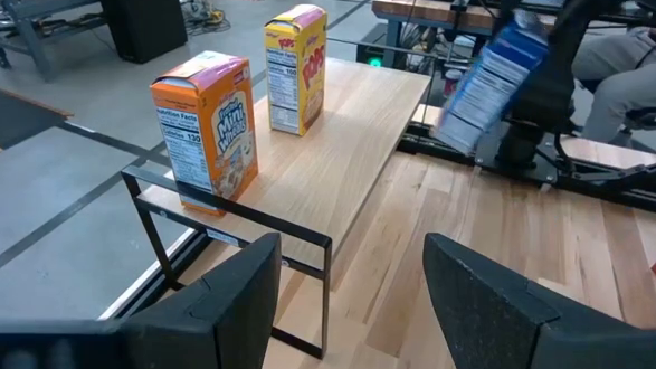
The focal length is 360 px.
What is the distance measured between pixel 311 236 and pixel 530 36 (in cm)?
25.0

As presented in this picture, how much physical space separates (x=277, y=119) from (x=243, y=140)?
0.11 metres

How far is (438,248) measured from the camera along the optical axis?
0.09 metres

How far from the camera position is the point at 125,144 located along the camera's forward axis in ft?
7.08

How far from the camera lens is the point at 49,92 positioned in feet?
8.72

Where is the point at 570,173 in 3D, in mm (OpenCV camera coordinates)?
(391, -17, 582)

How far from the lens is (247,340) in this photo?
0.243 ft

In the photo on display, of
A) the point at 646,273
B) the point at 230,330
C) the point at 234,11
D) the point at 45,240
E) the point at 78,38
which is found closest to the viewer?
the point at 230,330

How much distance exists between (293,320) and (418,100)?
0.33 meters

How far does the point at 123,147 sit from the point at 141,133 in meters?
0.16

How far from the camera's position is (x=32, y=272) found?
56.68 inches

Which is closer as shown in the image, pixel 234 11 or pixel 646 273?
pixel 646 273

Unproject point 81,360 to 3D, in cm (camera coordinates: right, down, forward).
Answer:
(-2.5, 1.8, 3.6)

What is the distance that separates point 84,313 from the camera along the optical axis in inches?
51.48

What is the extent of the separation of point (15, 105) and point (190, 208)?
305.4cm

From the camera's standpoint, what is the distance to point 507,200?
570 millimetres

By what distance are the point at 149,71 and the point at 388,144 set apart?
3152mm

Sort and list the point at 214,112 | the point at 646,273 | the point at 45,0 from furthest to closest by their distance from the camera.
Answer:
1. the point at 45,0
2. the point at 646,273
3. the point at 214,112

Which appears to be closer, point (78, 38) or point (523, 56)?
point (523, 56)

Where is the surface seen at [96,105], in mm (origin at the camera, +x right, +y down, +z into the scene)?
(-1634, -556, 2520)

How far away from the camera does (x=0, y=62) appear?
2926 millimetres

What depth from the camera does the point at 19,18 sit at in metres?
2.50
